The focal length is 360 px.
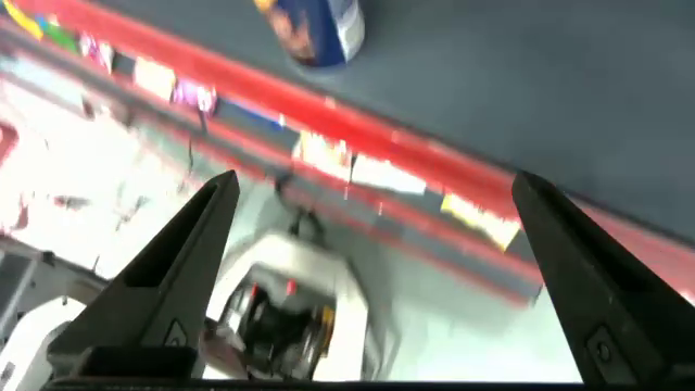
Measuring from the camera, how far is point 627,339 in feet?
0.240

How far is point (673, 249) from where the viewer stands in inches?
8.88

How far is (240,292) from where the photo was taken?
4.023 ft

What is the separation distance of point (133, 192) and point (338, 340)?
103.7 cm

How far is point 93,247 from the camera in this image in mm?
1474

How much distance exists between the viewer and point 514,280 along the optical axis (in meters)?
0.962

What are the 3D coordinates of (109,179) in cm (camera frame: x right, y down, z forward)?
(-98.9, -6.2, 149.3)

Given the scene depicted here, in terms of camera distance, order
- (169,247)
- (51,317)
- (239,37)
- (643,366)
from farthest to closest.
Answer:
(51,317) → (239,37) → (169,247) → (643,366)

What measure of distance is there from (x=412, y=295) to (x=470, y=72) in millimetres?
1045

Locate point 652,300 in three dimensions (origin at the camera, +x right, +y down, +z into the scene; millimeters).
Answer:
(65, 22, 77)

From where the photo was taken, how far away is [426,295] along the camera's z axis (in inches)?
47.06

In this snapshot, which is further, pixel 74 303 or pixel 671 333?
pixel 74 303

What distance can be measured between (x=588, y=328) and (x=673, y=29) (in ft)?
0.872

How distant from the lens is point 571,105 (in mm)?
244

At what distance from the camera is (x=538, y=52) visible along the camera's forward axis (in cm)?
25.4

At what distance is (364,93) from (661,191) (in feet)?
0.662

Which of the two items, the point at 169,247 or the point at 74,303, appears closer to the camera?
the point at 169,247

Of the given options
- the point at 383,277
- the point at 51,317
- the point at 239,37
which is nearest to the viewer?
the point at 239,37

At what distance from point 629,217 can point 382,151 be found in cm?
16.7

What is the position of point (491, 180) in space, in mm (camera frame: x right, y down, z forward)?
(101, -10, 252)

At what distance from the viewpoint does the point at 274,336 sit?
3.869 ft

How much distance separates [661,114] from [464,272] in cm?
80.8

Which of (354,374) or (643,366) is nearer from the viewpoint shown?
(643,366)
